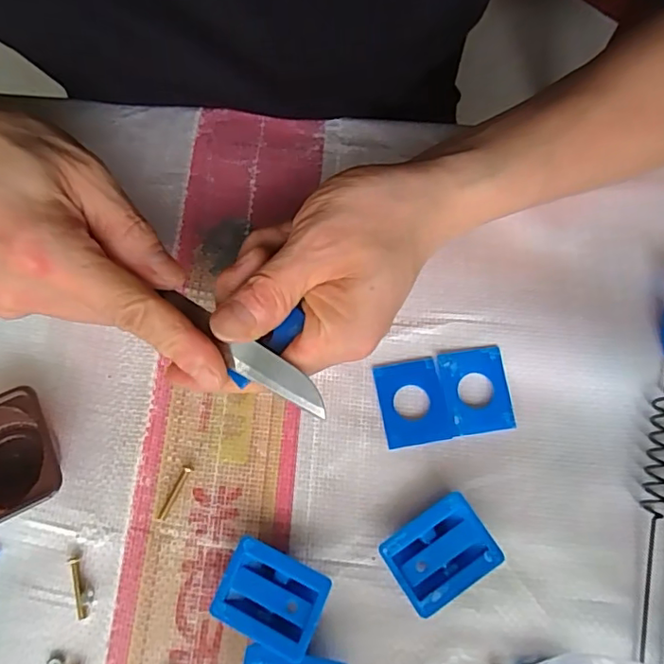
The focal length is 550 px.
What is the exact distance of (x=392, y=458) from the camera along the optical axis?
0.269 meters

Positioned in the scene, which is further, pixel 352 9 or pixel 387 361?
pixel 387 361

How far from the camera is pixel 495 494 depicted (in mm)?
265

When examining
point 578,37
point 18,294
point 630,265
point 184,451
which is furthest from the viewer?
point 578,37

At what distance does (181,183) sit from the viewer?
309 mm

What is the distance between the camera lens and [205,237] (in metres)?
0.301

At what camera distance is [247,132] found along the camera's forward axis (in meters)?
0.322

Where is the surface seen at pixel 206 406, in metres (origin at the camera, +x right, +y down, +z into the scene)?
(-0.062, 0.037, 0.276)

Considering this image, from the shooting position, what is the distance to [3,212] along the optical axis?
7.96 inches

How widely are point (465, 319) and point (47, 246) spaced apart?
195 millimetres

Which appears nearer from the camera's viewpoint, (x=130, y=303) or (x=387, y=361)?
(x=130, y=303)

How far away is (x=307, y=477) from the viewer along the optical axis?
10.54 inches

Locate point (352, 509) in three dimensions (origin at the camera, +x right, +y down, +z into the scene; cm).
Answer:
(0.9, 8.3, 26.4)

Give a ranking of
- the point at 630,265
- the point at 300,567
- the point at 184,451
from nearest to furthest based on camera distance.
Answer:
the point at 300,567
the point at 184,451
the point at 630,265

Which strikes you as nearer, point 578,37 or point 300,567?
point 300,567

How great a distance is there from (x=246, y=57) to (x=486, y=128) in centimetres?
11.9

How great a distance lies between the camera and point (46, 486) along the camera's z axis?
0.788 ft

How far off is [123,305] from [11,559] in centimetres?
13.7

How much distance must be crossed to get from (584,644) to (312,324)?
183 mm

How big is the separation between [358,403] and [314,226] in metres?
0.098

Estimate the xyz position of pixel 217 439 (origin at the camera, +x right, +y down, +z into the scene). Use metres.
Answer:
(-0.056, 0.052, 0.270)

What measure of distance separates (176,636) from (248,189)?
22.3 centimetres

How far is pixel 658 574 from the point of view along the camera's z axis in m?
0.255
